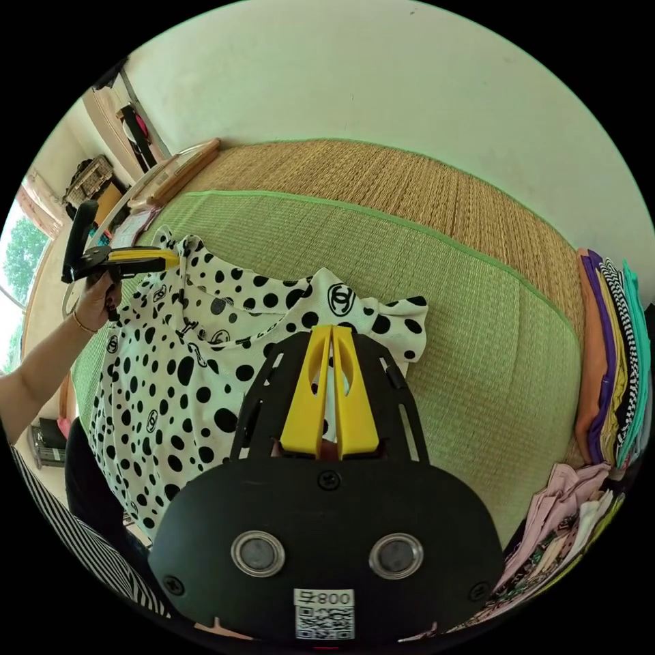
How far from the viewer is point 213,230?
10.25 inches

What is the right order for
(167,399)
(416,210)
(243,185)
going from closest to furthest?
1. (167,399)
2. (416,210)
3. (243,185)

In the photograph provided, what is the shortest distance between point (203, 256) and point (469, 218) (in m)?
0.40

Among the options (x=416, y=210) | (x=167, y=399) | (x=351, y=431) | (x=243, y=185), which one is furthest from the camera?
(x=243, y=185)

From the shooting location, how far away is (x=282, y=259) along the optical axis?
224mm

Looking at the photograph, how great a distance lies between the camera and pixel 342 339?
0.11 meters

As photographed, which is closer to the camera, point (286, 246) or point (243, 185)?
point (286, 246)

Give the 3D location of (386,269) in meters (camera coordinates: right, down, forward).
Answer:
(0.065, -0.072, 0.203)

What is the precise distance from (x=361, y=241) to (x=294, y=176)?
210 mm

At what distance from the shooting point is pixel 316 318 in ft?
0.61

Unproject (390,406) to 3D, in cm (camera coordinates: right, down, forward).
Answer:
(2.5, 3.0, 7.2)

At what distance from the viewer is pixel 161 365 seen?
0.20m

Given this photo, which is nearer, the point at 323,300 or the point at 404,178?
the point at 323,300

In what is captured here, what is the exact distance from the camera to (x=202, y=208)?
29.2 centimetres

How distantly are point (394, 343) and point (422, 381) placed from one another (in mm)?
49

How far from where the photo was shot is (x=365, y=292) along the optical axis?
7.85 inches

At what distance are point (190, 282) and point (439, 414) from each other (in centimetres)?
35.1

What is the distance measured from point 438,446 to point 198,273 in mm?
362

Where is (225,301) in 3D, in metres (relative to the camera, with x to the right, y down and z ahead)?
(-0.127, -0.039, 0.213)

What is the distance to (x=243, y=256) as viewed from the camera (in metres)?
0.23

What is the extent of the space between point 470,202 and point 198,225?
18.89 inches

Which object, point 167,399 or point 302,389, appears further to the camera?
point 167,399

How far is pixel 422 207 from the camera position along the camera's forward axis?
0.22 meters
